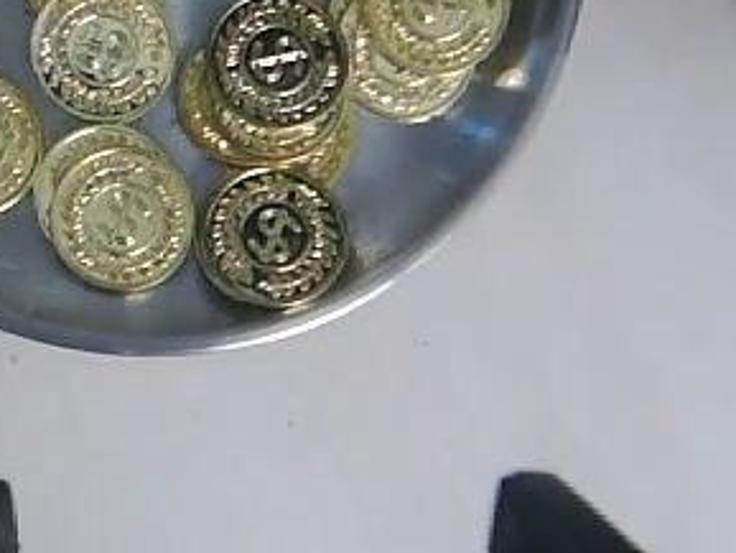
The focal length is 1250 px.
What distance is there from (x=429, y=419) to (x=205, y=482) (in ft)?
0.19

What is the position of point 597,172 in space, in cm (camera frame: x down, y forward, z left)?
(-2.6, 31.7, -5.6)

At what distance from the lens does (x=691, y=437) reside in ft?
1.07

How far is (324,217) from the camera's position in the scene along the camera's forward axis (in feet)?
0.97

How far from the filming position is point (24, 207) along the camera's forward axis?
0.943 feet

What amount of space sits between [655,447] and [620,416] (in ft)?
0.04

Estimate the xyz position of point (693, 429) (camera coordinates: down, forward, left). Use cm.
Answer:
(3.8, 32.7, -8.1)

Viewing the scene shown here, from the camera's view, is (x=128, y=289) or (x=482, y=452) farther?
(x=482, y=452)

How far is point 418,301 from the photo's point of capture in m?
0.31

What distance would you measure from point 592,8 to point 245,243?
104mm

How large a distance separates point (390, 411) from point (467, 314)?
30 millimetres

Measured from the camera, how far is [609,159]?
318mm

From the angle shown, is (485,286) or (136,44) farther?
(485,286)

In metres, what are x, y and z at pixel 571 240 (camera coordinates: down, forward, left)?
(-0.009, 0.317, -0.050)

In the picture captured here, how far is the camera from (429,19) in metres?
0.30

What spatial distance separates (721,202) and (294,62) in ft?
0.37

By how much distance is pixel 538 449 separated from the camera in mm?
320

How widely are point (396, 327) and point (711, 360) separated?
0.08 m

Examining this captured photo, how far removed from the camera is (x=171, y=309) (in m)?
0.29

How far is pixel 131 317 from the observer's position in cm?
28.9

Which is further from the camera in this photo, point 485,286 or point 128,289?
point 485,286
